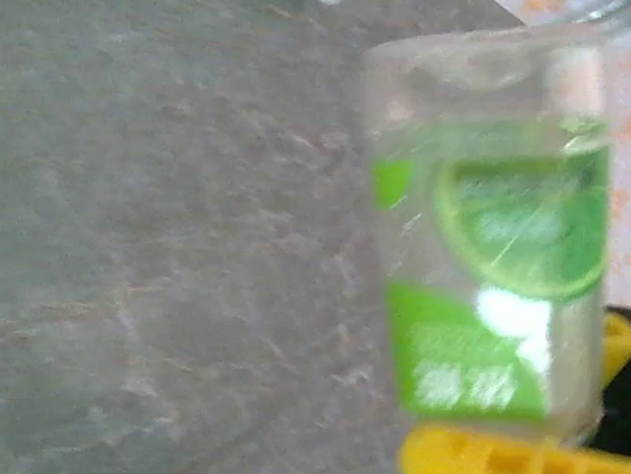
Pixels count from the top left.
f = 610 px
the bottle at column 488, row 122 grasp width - 5.4cm.
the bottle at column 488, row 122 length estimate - 9.9cm.
